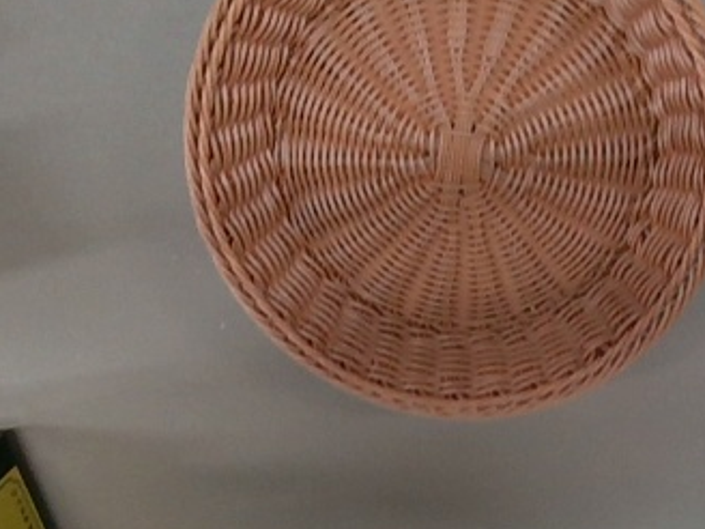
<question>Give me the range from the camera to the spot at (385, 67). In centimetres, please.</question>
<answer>It's roughly 48.1 centimeters from the lens.</answer>
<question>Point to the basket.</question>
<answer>(461, 134)</answer>
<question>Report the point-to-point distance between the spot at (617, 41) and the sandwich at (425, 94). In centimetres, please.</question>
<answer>I can't tell, because I don't see any sandwich.</answer>
